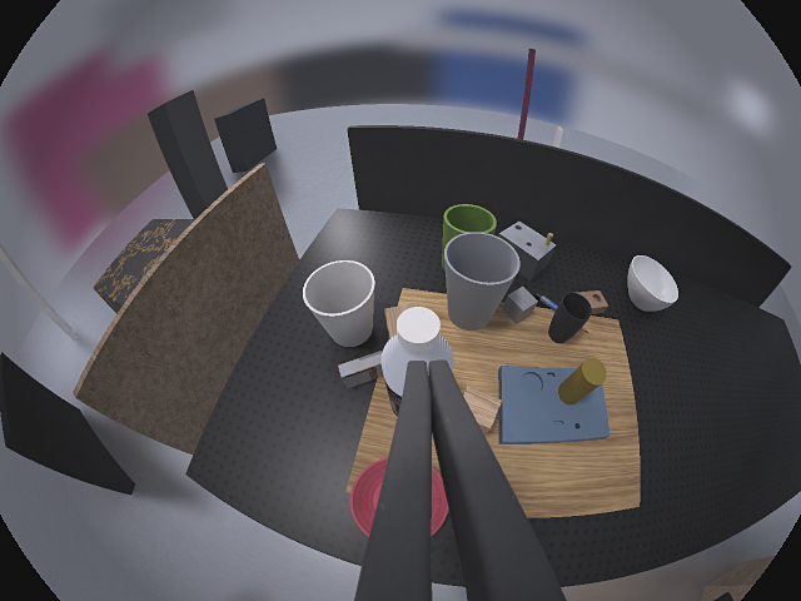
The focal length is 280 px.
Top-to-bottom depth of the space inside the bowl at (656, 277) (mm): 56
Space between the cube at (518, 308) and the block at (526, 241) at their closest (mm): 54
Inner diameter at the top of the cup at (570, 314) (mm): 44
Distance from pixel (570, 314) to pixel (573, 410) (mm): 120
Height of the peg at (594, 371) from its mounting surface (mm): 64
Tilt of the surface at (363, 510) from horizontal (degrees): 51
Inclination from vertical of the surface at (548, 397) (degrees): 89
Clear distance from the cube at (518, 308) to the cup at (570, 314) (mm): 30
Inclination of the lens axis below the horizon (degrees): 51
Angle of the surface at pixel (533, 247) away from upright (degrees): 87
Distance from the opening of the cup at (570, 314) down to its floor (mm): 63
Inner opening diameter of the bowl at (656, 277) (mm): 111
